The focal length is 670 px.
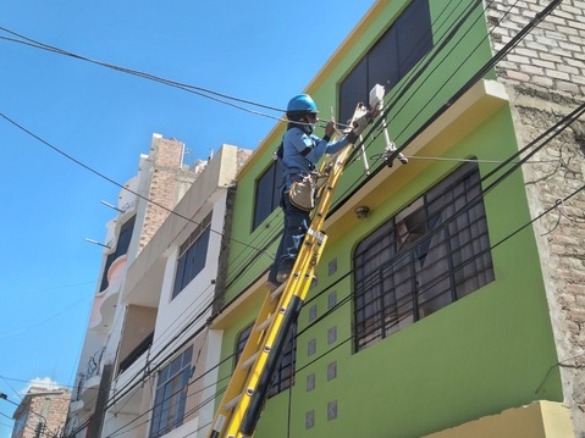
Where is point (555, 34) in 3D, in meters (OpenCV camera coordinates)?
(3.13, -2.20, 7.97)

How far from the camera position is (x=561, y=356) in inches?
211

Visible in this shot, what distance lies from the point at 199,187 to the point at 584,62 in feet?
33.3

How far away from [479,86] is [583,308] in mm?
2510

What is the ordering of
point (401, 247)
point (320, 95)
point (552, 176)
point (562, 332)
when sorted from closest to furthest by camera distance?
point (562, 332) < point (552, 176) < point (401, 247) < point (320, 95)

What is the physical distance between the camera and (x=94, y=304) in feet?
87.1

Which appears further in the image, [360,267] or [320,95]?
[320,95]

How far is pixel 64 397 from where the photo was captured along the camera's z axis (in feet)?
122

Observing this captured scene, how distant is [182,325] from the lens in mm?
14897

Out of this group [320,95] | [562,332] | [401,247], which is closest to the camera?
[562,332]

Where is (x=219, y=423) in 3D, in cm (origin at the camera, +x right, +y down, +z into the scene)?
(-64, 180, 589)

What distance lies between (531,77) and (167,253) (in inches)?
473

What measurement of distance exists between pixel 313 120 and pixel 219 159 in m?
7.31

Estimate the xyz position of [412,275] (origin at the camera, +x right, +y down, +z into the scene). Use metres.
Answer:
(1.38, 0.65, 7.73)

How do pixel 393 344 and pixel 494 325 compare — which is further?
pixel 393 344

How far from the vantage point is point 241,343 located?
1202 centimetres

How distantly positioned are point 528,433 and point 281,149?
15.4 ft

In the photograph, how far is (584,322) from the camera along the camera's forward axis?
5.64 meters

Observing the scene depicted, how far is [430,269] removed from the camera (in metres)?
7.44

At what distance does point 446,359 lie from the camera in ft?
21.3

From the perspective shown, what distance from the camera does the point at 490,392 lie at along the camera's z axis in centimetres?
585

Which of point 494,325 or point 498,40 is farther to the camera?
point 498,40

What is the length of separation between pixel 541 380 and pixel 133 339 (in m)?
16.1
